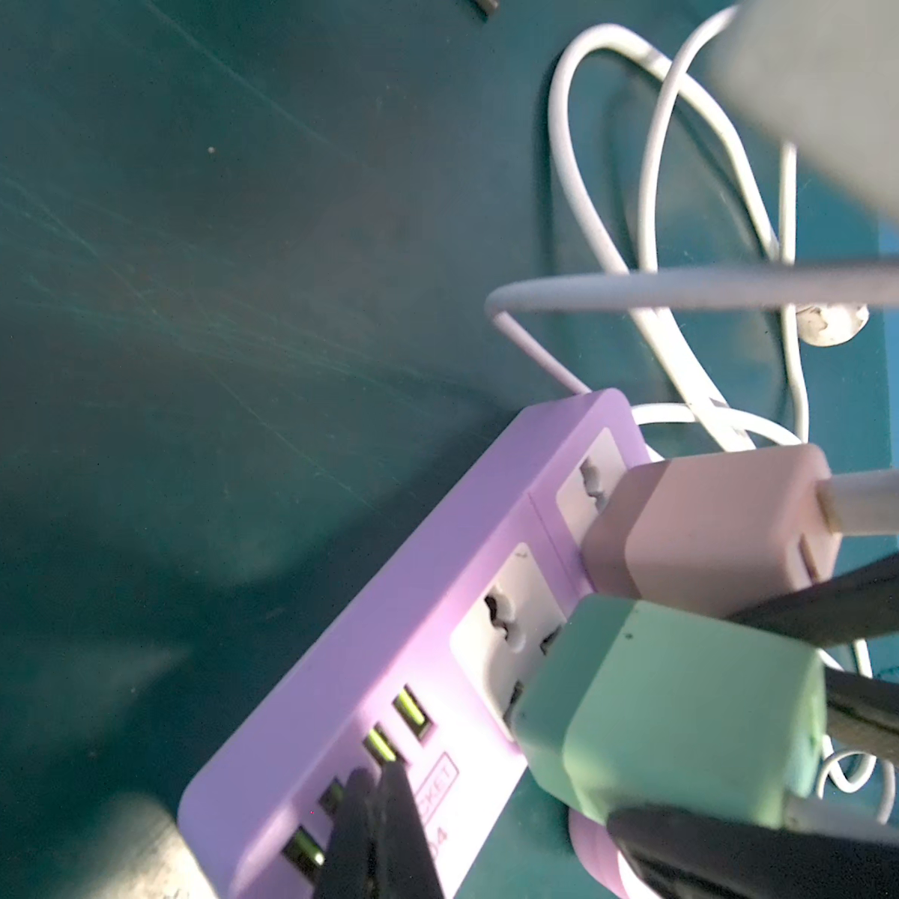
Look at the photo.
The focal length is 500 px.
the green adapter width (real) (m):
0.04
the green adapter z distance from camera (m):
0.10
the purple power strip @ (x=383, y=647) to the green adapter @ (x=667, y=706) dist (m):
0.06
